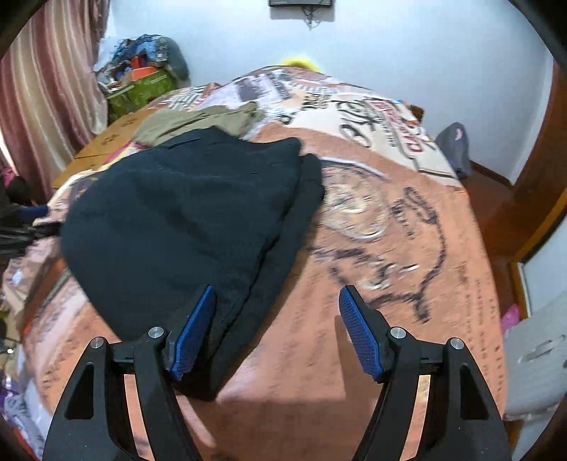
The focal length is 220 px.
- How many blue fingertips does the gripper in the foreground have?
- The gripper in the foreground has two blue fingertips.
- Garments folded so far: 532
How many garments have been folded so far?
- 532 garments
- Tell me the depth offset from the spot at pixel (354, 405) to the printed bedspread at (390, 248).
- 4.3 inches
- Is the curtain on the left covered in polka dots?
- No, the curtain on the left has stripes.
- How far off is the black pants at (184, 227) from whoever took this picture?
- 5.9 inches
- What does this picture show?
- A robot gripper reaches over a bed with a patterned cover, where a dark piece of clothing is lying, in a room with pale walls and a striped curtain.
